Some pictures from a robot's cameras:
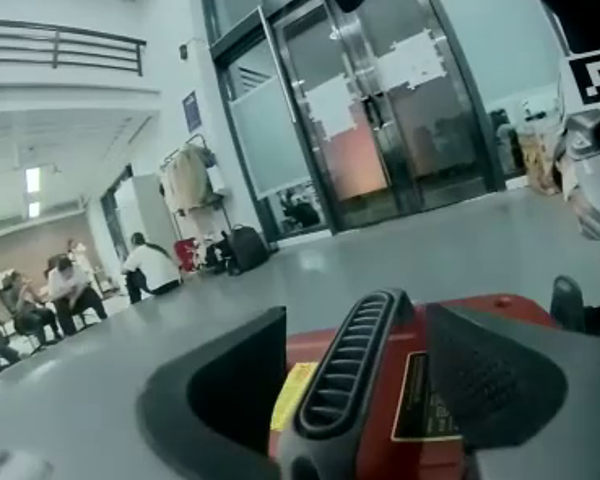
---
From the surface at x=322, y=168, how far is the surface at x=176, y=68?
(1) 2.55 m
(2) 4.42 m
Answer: (1) 2.55 m
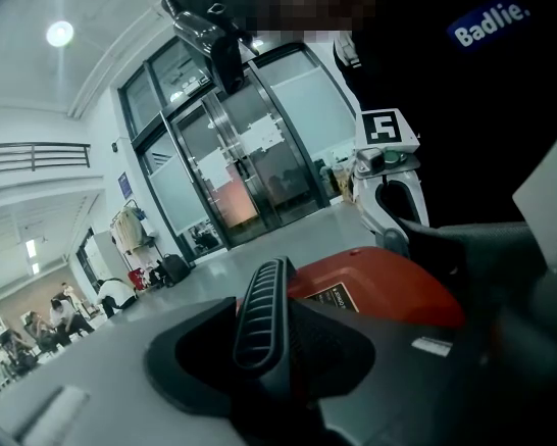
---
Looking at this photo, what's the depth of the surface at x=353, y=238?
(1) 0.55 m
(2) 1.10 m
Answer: (2) 1.10 m
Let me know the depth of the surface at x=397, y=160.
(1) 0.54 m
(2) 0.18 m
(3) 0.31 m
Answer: (2) 0.18 m
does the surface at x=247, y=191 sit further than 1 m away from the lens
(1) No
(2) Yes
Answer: (2) Yes
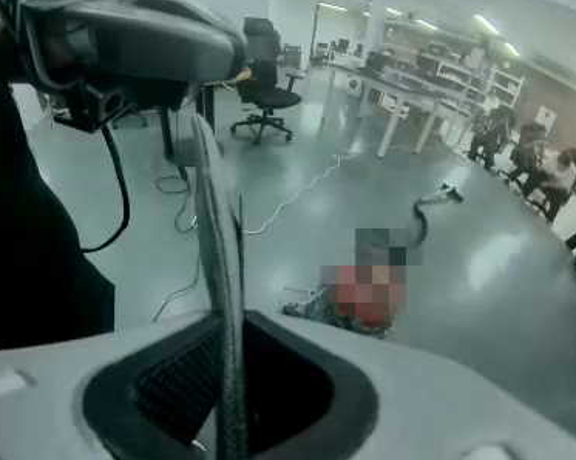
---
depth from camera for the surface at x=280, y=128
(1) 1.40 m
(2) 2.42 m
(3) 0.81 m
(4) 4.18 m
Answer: (2) 2.42 m
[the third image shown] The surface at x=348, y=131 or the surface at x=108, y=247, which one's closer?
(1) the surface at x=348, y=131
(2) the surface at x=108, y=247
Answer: (2) the surface at x=108, y=247
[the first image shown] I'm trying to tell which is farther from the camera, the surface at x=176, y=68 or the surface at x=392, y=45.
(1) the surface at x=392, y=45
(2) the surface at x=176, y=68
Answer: (2) the surface at x=176, y=68
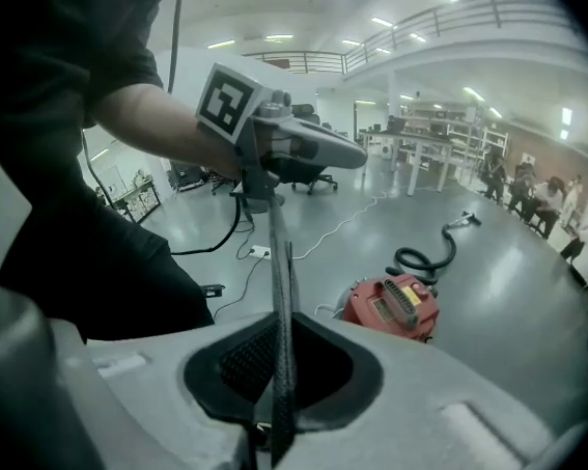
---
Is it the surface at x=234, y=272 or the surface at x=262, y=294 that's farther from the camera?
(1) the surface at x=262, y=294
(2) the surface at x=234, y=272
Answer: (2) the surface at x=234, y=272
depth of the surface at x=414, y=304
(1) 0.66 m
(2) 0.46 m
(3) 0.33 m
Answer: (3) 0.33 m
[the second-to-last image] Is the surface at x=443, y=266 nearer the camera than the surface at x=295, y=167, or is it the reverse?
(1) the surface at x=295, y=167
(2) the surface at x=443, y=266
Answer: (2) the surface at x=443, y=266
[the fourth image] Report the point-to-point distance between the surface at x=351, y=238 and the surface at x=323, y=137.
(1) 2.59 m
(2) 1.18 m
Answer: (2) 1.18 m
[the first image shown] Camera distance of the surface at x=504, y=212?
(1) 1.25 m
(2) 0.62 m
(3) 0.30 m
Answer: (1) 1.25 m
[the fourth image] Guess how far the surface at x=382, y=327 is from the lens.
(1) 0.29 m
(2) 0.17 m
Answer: (1) 0.29 m
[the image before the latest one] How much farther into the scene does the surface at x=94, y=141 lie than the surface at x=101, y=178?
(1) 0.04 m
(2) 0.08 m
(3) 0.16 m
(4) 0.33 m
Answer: (4) 0.33 m
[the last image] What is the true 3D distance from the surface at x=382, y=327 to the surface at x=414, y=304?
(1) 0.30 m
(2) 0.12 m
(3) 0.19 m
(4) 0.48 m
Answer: (2) 0.12 m
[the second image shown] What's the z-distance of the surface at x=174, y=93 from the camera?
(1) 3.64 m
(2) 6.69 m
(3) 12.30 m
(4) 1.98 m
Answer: (4) 1.98 m
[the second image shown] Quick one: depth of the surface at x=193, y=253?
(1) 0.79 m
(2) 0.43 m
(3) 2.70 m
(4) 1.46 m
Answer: (3) 2.70 m
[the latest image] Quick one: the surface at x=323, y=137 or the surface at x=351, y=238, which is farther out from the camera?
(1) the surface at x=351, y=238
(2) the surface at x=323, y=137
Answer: (1) the surface at x=351, y=238
